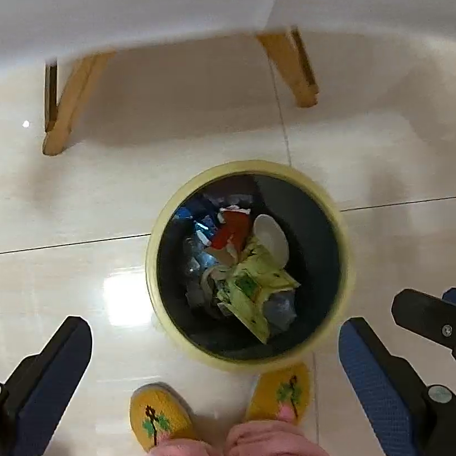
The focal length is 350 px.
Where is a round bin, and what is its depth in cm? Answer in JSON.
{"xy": [307, 216], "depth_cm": 42.9}
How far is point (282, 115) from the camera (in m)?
0.634
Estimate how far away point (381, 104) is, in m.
0.654
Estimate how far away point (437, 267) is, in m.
0.638
